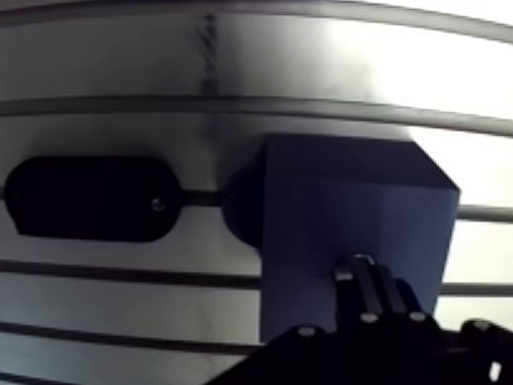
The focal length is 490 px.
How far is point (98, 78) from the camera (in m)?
0.220
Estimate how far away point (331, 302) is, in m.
0.195
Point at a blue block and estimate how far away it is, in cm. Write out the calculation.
Pixel: (360, 194)
Edge pixels: (262, 237), (449, 243)
Size in pixels = sqrt((449 - 262)**2 + (243 - 237)**2) = 187 px
Physical size ~ 7.3 cm
Distance = focal length * physical size / size in pixels = 490 * 7.3 / 187 = 19.1 cm
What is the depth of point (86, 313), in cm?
28.4
